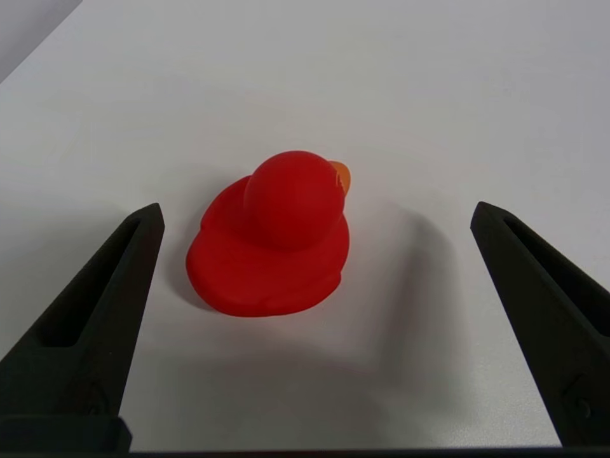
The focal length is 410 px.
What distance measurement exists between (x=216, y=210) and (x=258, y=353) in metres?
0.046

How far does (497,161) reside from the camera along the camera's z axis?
0.154 meters

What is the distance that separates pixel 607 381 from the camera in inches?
2.76

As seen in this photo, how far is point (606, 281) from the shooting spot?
13.6 centimetres

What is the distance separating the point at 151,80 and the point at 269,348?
0.121 metres

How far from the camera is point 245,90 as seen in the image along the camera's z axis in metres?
0.167

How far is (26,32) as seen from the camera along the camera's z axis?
17.9 centimetres

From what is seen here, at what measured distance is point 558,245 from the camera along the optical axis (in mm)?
141

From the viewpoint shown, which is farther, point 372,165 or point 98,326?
point 372,165

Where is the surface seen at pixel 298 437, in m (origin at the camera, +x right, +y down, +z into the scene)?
(-0.002, 0.060, 0.117)

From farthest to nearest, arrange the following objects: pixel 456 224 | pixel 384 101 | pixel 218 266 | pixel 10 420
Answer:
1. pixel 384 101
2. pixel 456 224
3. pixel 218 266
4. pixel 10 420

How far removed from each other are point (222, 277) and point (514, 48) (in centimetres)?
15.6

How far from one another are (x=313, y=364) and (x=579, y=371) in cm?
7.0

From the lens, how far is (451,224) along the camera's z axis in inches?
5.66

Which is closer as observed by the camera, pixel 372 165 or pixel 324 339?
pixel 324 339

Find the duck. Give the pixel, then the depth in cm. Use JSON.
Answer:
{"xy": [269, 244], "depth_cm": 11.3}

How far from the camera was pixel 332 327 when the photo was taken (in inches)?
5.11

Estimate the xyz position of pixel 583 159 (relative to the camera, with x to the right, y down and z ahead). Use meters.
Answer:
(0.103, -0.025, 0.154)
